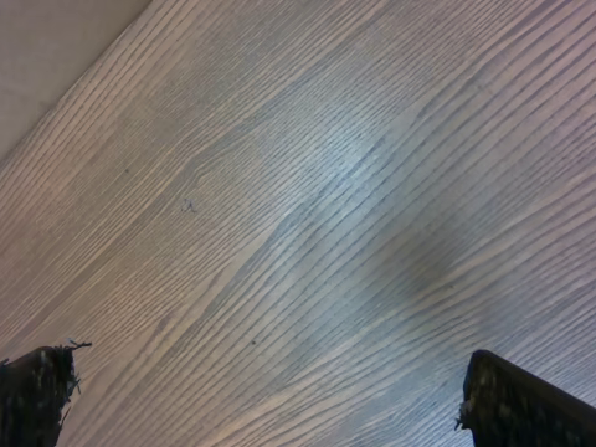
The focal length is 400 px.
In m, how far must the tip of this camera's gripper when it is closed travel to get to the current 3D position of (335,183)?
0.277

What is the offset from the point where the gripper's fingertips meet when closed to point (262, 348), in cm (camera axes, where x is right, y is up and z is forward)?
(-2.7, -8.2, 27.9)

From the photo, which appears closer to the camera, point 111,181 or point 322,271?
point 322,271

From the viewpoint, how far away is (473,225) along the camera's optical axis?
0.339m

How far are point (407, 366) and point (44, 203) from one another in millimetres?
402

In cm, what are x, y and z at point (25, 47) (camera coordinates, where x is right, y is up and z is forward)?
(-24.6, 15.9, 34.3)

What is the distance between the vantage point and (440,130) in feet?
1.125

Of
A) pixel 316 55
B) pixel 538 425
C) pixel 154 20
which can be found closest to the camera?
pixel 538 425

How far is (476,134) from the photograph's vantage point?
338mm

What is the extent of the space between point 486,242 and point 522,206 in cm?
3.9

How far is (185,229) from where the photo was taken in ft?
1.269

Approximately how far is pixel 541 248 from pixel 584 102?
11.7cm

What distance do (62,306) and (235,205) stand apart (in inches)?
8.80

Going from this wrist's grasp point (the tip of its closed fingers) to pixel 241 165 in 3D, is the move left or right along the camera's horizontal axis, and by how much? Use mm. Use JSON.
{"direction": "left", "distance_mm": 47}

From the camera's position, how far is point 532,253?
0.332 m

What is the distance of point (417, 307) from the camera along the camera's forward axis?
0.348 m

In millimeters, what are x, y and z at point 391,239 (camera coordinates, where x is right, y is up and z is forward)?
(79, -13, 351)

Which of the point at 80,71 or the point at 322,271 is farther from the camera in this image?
the point at 80,71

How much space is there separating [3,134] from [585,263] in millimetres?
555

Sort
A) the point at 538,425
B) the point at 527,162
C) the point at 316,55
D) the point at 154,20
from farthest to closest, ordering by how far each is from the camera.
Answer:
the point at 154,20
the point at 316,55
the point at 527,162
the point at 538,425

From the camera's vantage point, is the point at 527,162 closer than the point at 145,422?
Yes

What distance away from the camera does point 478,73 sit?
0.337 m

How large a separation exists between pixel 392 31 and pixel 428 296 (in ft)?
0.746

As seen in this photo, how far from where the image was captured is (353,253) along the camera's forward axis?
1.173 feet

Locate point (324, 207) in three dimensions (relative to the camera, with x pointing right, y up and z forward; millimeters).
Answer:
(23, 14, 362)

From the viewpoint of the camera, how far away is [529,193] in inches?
13.05

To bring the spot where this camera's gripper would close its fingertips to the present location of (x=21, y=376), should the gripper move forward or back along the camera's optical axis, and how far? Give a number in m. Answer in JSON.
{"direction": "back", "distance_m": 0.022}
